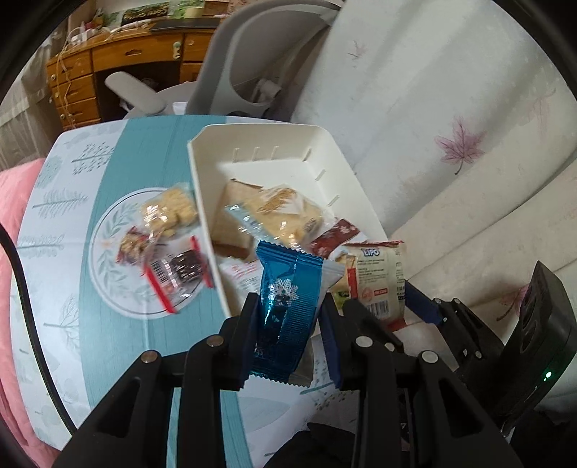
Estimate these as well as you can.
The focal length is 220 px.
From the camera, how far is the surface at x=115, y=350 (millimeters)? Number only.
207
620 millimeters: is the surface at x=161, y=170 farther than that from the camera? (yes/no)
No.
Tell me how far into the scene the surface at x=117, y=123 sits, measured from the camera. In millimeters, please. Number only.
331
What's the camera depth reading for the surface at x=172, y=75 (millimeters)? Number only.
739
depth of the surface at x=381, y=139
In millimeters, please. Number only.
297
How far into the scene is the surface at x=105, y=290, counting from the camera (millimeters)? Number only.
231
Determine whether the surface at x=168, y=264 is located at a distance greater than 100 millimeters from the camera. (yes/no)
Yes.
